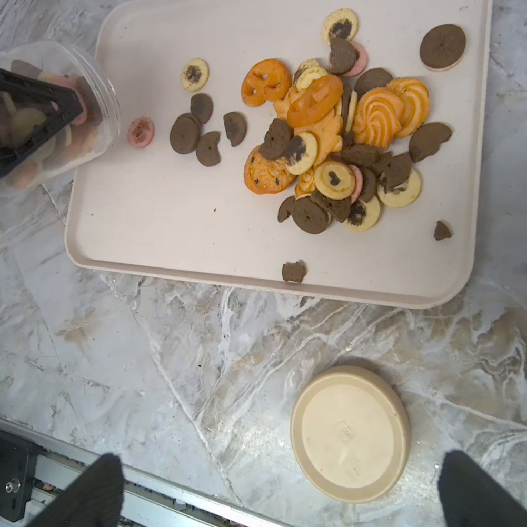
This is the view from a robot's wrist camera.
- Ignoring the half of the frame that the round beige lid is missing from, which half remains to look at, right or left?
- right
- If every pixel's y were replaced by height minus y, which side would the round beige lid land on, right or left?
- right
